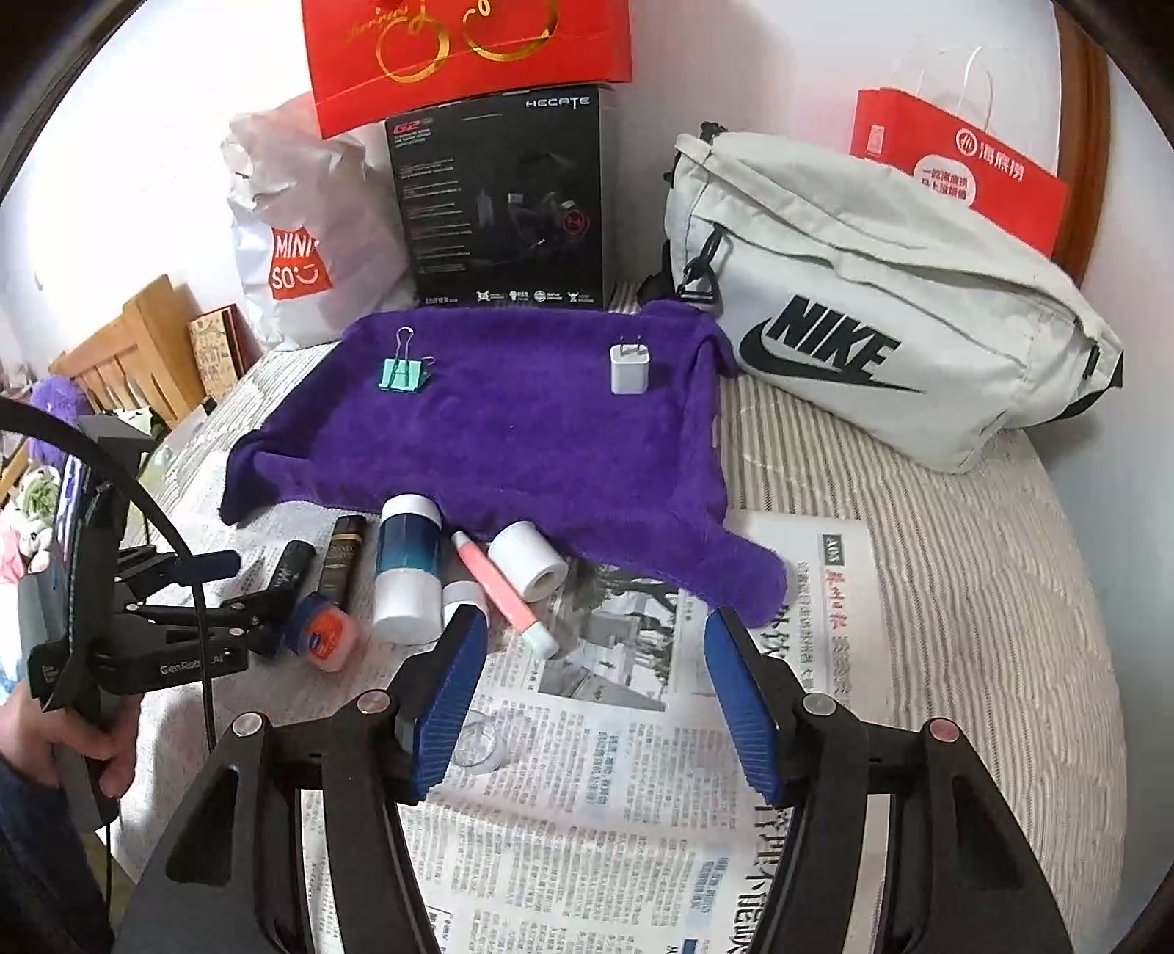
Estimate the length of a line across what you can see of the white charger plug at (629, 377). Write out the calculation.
Real size ≈ 3.8 cm
Edges: (629, 344), (629, 395)
Size in the image = 395 - 344 = 51 px
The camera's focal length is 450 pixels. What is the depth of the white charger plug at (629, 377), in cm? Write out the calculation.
Depth = focal length × real size / size in the image = 450 × 3.8 / 51 = 33.5 cm
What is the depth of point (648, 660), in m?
0.21
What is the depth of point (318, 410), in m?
0.33
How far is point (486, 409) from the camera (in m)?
0.33
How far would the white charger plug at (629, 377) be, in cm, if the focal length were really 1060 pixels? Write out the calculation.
Depth = focal length × real size / size in the image = 1060 × 3.8 / 51 = 79.0 cm
